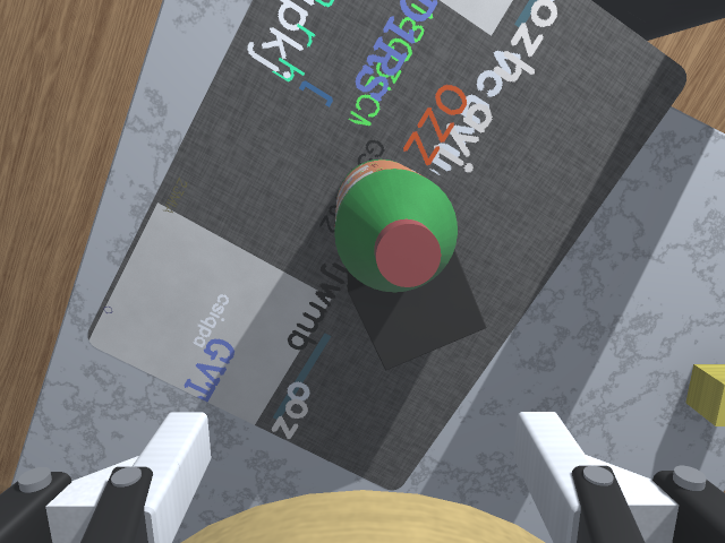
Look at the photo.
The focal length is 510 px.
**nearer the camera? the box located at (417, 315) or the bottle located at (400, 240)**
The bottle

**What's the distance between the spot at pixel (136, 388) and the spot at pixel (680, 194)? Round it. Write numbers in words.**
Nineteen inches

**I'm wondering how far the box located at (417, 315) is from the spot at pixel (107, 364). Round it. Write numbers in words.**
Eleven inches

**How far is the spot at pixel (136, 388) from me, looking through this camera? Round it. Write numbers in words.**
Seventeen inches

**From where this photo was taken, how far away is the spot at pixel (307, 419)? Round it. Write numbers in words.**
Eighteen inches

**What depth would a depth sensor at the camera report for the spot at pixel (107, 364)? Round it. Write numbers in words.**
Seventeen inches

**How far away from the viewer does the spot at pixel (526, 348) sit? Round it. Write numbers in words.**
Eighteen inches

